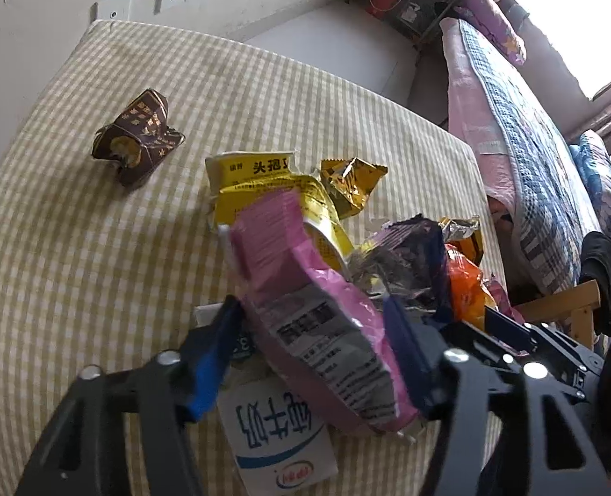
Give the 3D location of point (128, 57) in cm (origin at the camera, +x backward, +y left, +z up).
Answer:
(-18.6, 16.8, 17.3)

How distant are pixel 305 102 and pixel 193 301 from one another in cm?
20.8

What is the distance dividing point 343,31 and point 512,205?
1497 mm

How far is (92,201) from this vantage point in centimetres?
14.7

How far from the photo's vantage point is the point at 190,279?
0.163 meters

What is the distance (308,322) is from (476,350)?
0.122 meters

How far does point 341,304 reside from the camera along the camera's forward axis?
0.100 m

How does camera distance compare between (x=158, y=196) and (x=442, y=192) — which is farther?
(x=442, y=192)

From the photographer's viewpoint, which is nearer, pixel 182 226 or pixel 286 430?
pixel 286 430

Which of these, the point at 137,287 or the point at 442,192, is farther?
the point at 442,192

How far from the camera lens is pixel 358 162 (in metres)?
0.209

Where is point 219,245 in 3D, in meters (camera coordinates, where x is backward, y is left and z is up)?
(-0.178, 0.055, 0.001)

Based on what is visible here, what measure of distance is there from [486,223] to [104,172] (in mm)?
418

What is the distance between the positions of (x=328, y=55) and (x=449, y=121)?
823mm

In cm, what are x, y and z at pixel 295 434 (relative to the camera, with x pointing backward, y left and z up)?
(-12.3, 0.6, -9.4)

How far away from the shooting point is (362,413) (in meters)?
0.107

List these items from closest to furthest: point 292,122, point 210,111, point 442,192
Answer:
point 210,111, point 292,122, point 442,192

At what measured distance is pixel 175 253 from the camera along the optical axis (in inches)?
6.45

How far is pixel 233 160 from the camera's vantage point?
0.156 meters

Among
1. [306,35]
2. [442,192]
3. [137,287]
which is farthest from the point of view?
[306,35]

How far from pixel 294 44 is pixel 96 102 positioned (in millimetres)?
1173

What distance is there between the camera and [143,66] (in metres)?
0.190

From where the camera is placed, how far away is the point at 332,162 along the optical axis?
23.0cm
